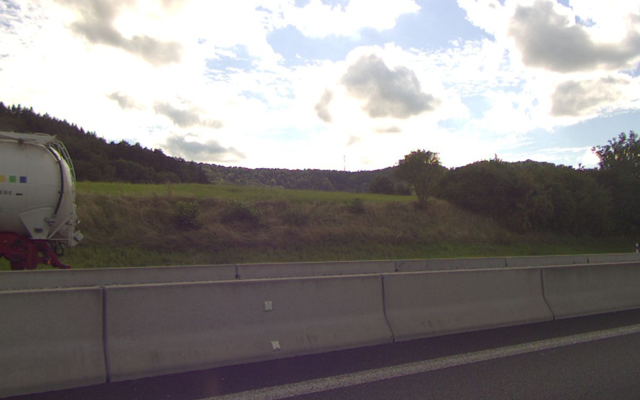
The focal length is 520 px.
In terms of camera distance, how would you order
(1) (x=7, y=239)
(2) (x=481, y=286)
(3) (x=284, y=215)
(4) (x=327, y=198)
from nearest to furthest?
(2) (x=481, y=286) < (1) (x=7, y=239) < (3) (x=284, y=215) < (4) (x=327, y=198)

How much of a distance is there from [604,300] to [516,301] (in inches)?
97.6

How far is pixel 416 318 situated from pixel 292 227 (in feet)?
75.5

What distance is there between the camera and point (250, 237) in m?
27.3

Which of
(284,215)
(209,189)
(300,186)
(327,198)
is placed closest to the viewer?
(284,215)

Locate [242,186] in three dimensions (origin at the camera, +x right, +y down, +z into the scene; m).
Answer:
(-5.58, -0.95, 36.70)

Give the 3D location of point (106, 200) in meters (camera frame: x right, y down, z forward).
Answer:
(-5.56, 0.01, 13.08)

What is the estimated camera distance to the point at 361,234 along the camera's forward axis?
3203 cm

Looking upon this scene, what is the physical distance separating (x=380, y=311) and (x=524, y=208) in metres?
38.9

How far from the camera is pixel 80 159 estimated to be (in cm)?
1270

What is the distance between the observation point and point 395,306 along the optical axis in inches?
271

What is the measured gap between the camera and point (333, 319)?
6220 mm

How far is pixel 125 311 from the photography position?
477 cm

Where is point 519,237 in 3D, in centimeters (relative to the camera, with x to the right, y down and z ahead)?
(1542, 288, 4161)

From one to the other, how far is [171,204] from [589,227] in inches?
1535

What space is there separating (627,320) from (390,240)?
24.7m

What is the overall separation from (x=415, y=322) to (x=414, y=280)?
551mm

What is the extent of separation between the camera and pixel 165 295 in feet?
16.7

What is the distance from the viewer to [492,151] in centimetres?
4966

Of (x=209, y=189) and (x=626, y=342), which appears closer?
(x=626, y=342)

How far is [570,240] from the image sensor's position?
45.6m

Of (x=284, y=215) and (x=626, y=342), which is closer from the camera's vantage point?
(x=626, y=342)

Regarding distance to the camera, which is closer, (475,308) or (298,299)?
(298,299)
